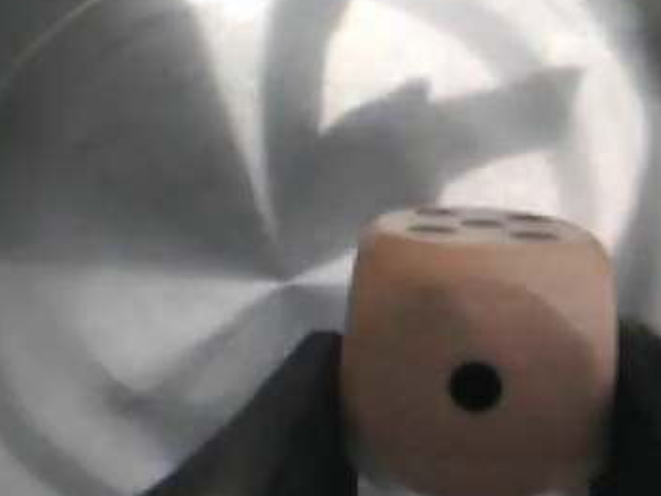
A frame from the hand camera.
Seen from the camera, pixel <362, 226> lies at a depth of 16.8 cm.
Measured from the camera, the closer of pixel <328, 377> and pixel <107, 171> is pixel <328, 377>.
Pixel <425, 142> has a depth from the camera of 16.5 cm.
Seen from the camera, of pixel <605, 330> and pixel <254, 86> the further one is pixel <254, 86>.
